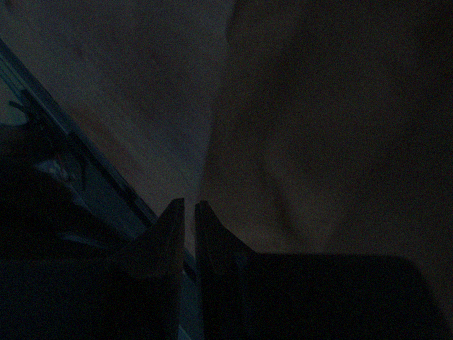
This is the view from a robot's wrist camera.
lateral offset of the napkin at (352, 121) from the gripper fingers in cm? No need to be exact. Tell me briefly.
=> Around 7 cm to the right.
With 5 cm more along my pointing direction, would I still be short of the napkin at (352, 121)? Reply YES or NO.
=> NO.
